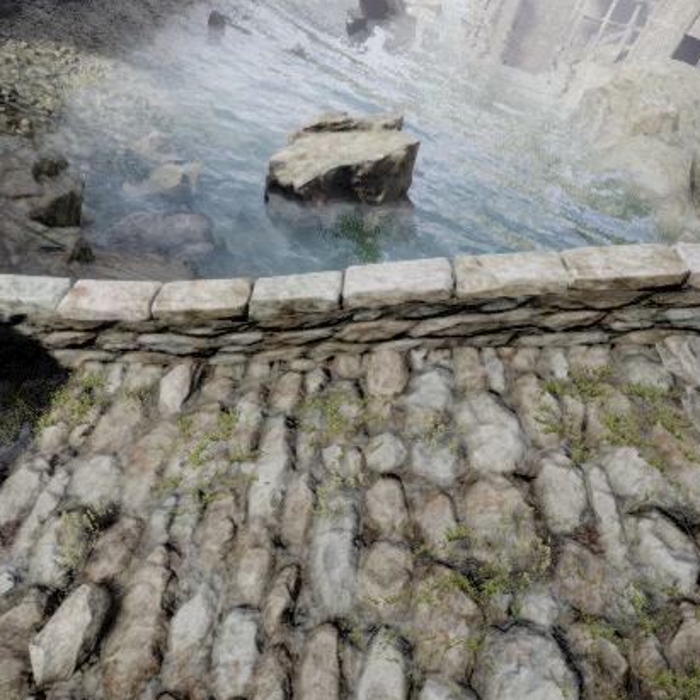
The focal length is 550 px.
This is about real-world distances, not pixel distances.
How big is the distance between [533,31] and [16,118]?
2188 inches

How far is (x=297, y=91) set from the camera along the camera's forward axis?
18.7m

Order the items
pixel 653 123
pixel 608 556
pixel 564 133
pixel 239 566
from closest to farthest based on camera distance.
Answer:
pixel 608 556 → pixel 239 566 → pixel 653 123 → pixel 564 133

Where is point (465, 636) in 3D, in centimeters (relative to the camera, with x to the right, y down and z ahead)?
(53, 130, 258)

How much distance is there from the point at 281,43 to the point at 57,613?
2404cm

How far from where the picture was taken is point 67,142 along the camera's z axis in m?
9.81

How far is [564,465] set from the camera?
3253 mm

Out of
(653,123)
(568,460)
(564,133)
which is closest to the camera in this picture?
(568,460)

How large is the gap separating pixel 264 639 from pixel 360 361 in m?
1.96

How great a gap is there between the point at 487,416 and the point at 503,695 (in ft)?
5.14

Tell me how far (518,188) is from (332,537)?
18.2 metres

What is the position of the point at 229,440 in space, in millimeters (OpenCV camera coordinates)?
(-831, 607, 3741)

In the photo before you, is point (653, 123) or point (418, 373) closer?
point (418, 373)

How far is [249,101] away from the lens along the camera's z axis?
1602cm

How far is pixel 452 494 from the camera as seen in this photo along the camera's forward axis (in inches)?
125

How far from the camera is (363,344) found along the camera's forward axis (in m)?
4.04

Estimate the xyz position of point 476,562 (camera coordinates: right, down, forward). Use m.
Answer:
(0.64, 1.09, 2.88)

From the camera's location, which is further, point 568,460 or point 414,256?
point 414,256

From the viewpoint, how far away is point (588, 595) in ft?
8.91

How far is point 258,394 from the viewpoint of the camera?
158 inches

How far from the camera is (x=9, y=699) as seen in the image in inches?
106

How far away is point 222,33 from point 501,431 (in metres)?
20.0

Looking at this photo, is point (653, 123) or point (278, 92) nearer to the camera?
point (278, 92)
